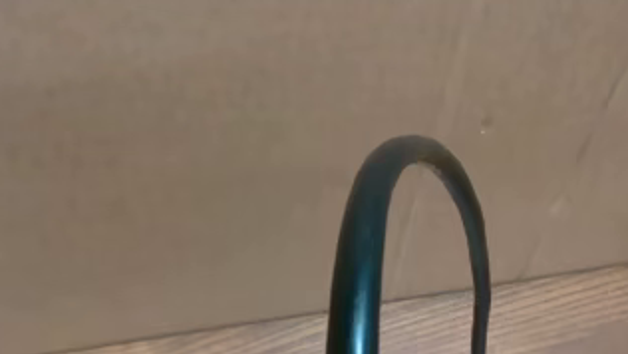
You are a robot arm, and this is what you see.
Depth reading at the point at <436, 201>?
A: 13.9 cm
B: 27.4 cm
C: 53.9 cm
D: 106.1 cm
=> C
Estimate, in the real 3D scene, the distance from the point at <420, 351> to the point at <475, 36>.
A: 17.7 cm
B: 58.0 cm
C: 32.0 cm
=> C
Estimate the camera's range to the point at <503, 22>.
A: 22.1 cm
B: 41.4 cm
=> B
the camera and the point at <559, 253> more than 100 cm apart?
A: No
B: Yes
=> A
Please verify whether the lens is less than 140 cm from the point at <420, 351>.
A: Yes
B: No
=> A
Which one is closer to the lens, the point at <287, 50> or the point at <569, 255>, in this image?
A: the point at <287, 50>
B: the point at <569, 255>
=> A
